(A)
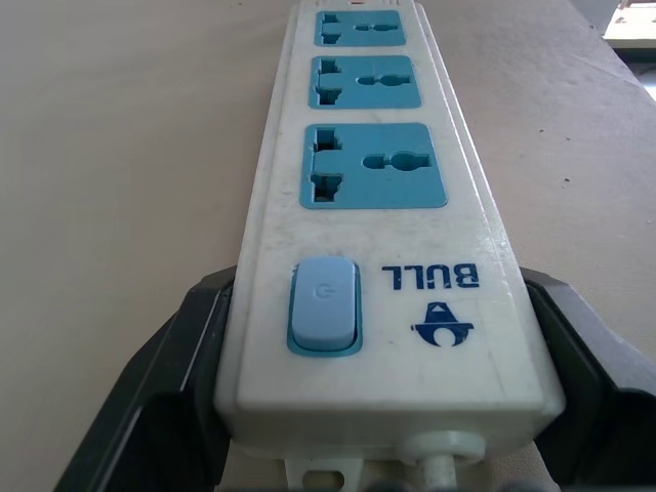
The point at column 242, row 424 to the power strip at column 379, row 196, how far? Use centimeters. approx 5 cm
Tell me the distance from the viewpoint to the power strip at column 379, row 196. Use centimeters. Roughly 9 cm from the viewpoint.
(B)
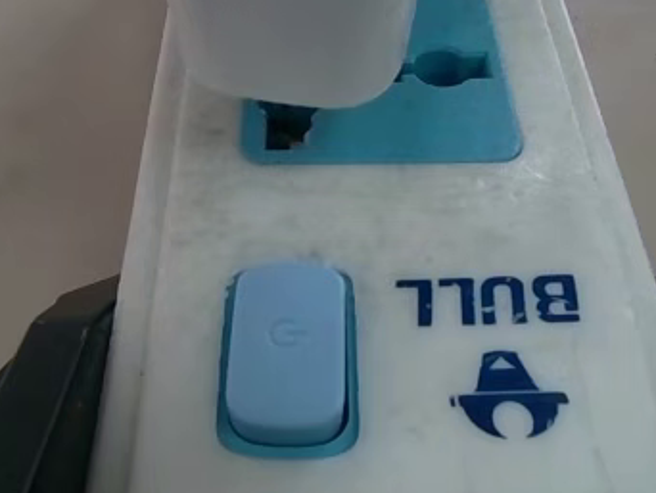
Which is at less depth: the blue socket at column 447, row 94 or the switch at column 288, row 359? Should be the switch.
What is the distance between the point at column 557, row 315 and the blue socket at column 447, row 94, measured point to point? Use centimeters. They're about 3 cm apart.
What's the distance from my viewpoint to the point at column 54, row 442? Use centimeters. It's roughly 6 cm from the lens.
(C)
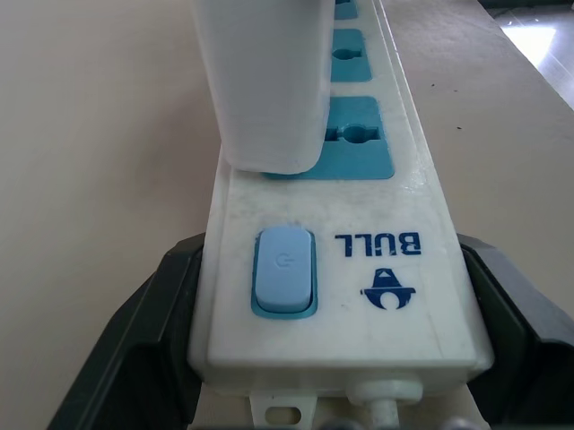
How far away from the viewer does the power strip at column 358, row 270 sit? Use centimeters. Looks like 7 cm.
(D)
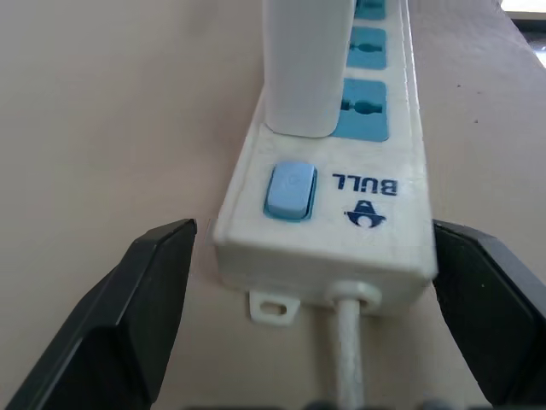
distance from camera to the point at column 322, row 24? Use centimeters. Close to 8 cm.
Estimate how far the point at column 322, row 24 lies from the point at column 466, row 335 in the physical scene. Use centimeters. ~8 cm
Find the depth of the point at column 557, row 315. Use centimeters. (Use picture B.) Somewhere near 8 cm.
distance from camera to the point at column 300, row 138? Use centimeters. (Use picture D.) I'd estimate 11 cm.
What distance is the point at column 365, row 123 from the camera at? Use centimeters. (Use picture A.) About 11 cm.
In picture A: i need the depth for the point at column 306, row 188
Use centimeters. 9 cm from the camera.
